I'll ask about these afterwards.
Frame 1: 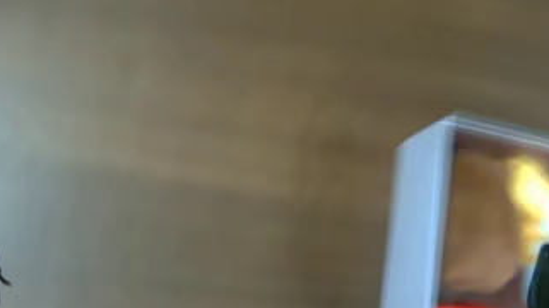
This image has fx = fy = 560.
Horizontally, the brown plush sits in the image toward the right.
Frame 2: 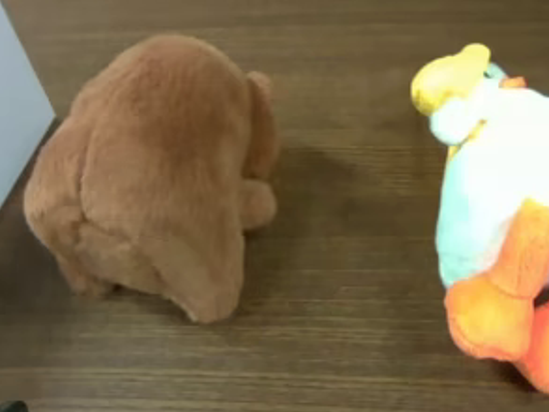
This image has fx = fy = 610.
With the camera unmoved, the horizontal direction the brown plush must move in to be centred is right.
